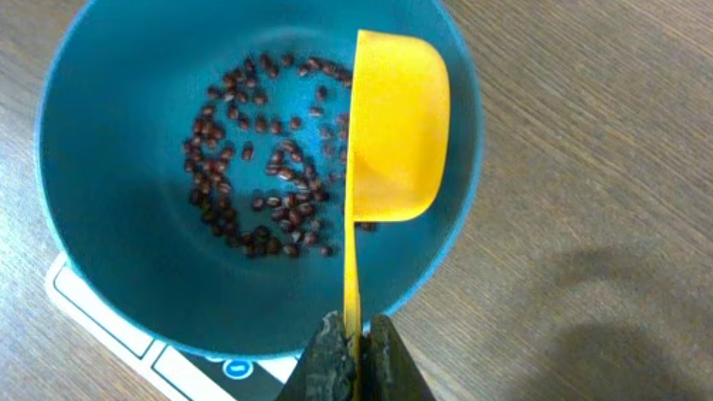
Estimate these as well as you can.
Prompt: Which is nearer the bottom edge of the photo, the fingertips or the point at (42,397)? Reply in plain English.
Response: The point at (42,397) is closer to the bottom edge than the fingertips.

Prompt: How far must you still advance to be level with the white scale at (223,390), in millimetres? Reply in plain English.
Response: Close to 98 millimeters.

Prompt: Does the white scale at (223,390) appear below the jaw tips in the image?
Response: Yes.

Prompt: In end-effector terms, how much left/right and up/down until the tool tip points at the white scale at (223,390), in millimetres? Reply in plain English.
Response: 74 millimeters to the left and 135 millimeters down to line up with the white scale at (223,390).

